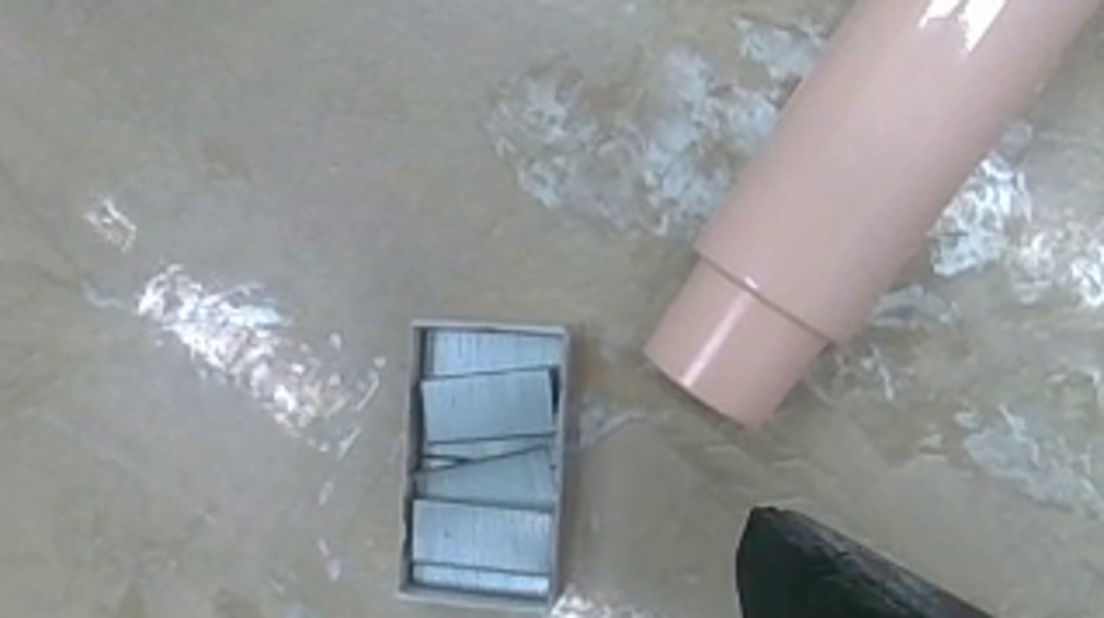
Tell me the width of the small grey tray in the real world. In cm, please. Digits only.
3.0
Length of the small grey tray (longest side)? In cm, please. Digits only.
5.3
